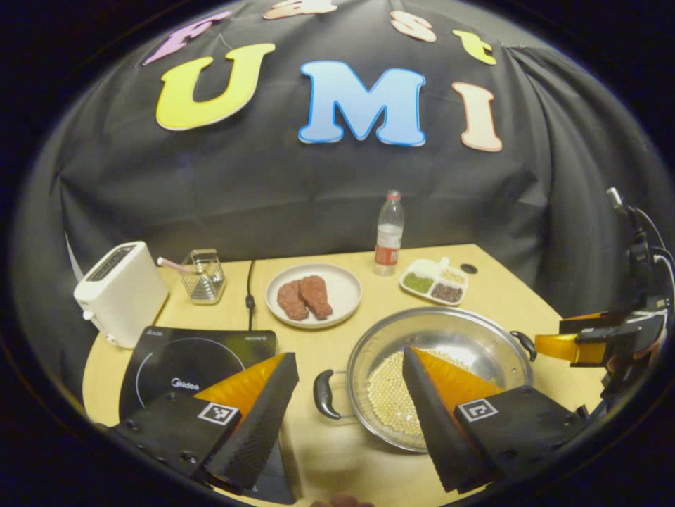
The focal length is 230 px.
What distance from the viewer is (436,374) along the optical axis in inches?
3.96

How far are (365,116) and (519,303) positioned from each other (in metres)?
0.639

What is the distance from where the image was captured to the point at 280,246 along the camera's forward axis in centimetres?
60.5

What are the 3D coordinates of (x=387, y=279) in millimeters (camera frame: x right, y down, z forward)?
(124, 75, 548)

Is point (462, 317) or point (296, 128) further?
point (296, 128)

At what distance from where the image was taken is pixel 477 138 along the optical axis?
18.79 inches

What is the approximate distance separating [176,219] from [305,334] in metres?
0.481

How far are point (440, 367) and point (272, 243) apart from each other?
555 mm

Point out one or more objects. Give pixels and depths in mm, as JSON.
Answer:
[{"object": "near-cooktop handle", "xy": [324, 394], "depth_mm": 218}, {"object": "induction cooktop", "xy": [193, 362], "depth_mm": 255}]

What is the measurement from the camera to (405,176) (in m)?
0.530

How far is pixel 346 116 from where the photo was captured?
1.457 feet

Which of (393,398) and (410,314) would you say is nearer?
(393,398)

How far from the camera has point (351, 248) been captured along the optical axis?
63.4 centimetres

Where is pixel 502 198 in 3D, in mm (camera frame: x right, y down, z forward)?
(535, -206, 566)

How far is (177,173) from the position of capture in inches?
17.00

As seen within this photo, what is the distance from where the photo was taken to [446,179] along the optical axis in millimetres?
534

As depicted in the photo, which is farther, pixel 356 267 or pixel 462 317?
pixel 356 267

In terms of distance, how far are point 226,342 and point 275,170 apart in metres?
0.431
